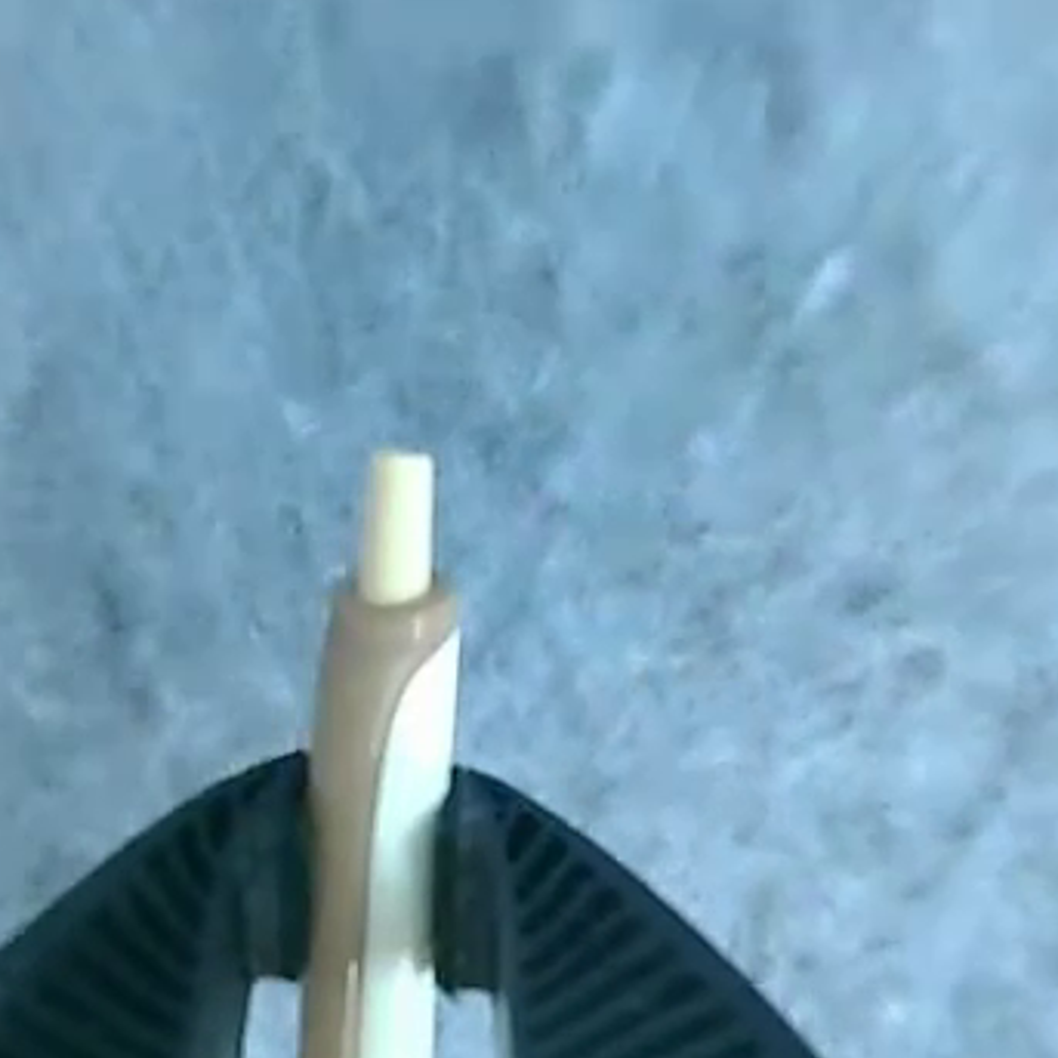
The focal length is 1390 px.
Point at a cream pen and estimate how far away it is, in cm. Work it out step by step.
Pixel: (380, 741)
Edge pixels: (313, 863), (430, 870)
Size in the image = √((430 − 313)² + (870 − 863)²) = 117 px
True size ≈ 1.0 cm
Depth = focal length × true size ÷ size in the image = 1390 × 1.0 ÷ 117 = 11.9 cm
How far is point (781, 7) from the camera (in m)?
0.138
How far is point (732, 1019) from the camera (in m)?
0.095
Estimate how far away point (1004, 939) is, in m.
0.165
